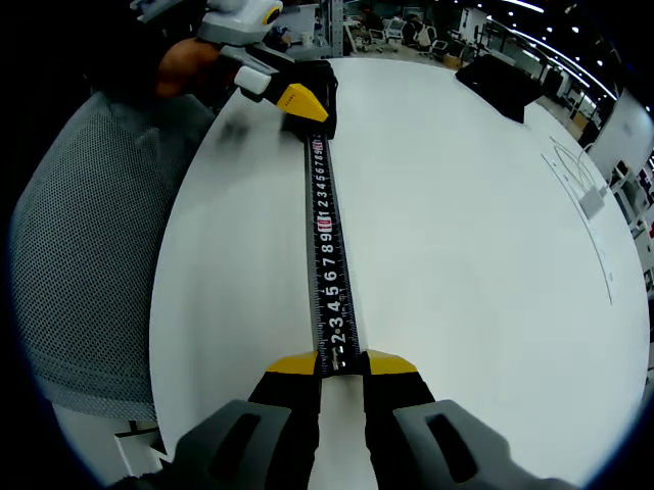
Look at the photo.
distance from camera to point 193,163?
About 22.0cm.
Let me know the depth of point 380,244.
About 16.0cm.
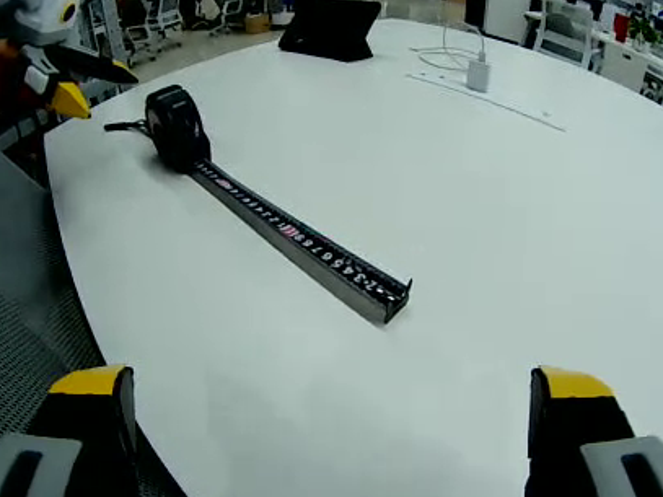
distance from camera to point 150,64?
About 340.3cm.
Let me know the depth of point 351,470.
About 15.4cm.
